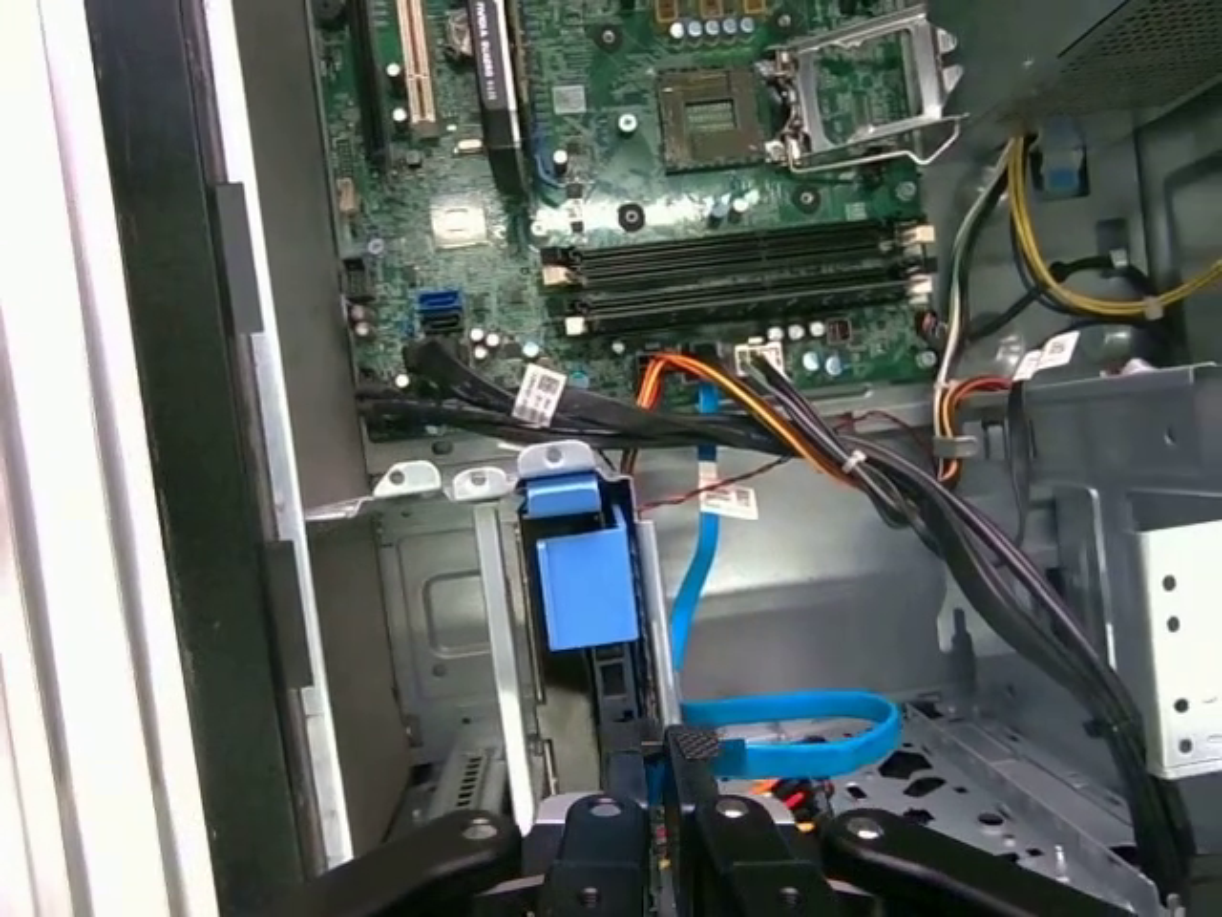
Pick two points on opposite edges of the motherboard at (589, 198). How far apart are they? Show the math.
True span ~ 24.5 cm
Opposite edges: (335, 198), (919, 198)
Span in the image = 919 - 335 = 584 px
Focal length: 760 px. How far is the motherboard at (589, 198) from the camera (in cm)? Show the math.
Depth = focal length * true span / span in the image = 760 * 24.5 / 584 = 31.9 cm
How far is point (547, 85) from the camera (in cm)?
31.3
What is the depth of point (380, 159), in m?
0.30
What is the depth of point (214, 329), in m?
0.15
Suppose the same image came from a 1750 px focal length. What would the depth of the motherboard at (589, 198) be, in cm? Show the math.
Depth = focal length * true span / span in the image = 1750 * 24.5 / 584 = 73.4 cm
